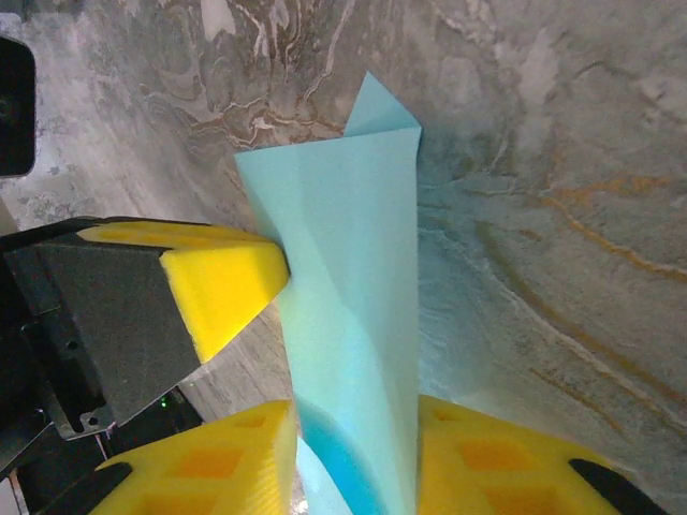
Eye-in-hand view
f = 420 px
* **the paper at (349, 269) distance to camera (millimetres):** 110
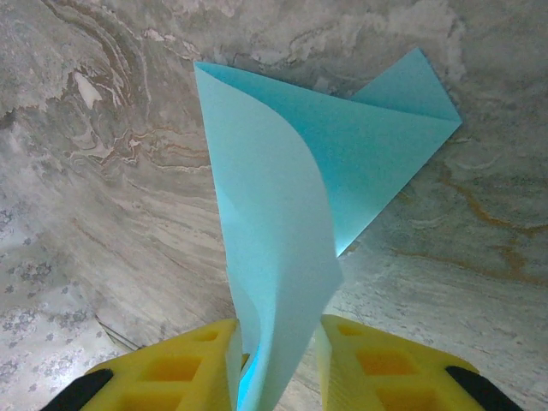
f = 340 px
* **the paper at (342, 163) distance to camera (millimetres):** 91
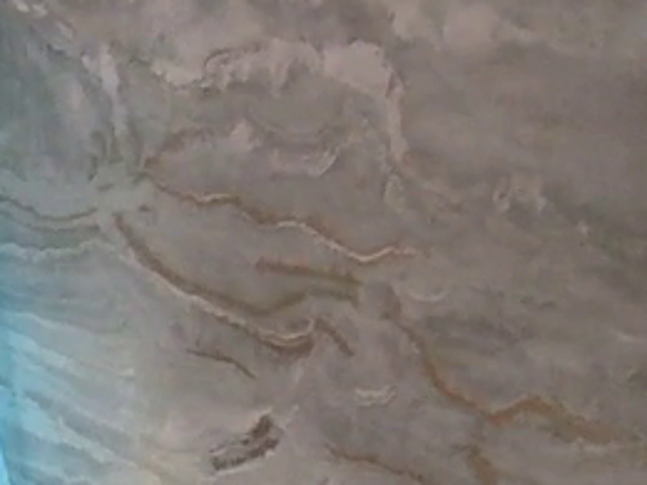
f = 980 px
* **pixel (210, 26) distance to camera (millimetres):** 154
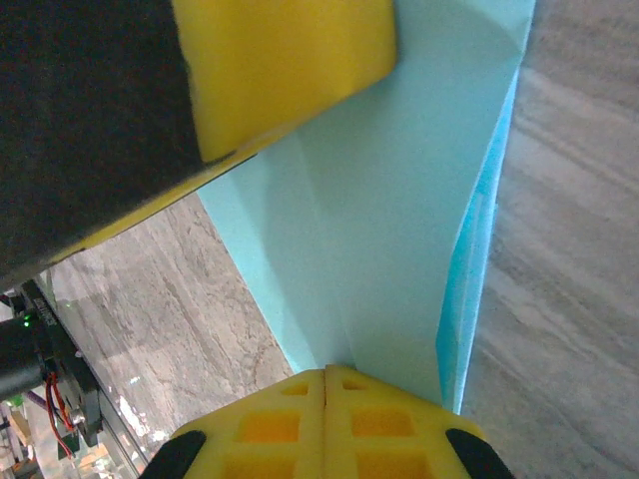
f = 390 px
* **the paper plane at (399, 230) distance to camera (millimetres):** 70
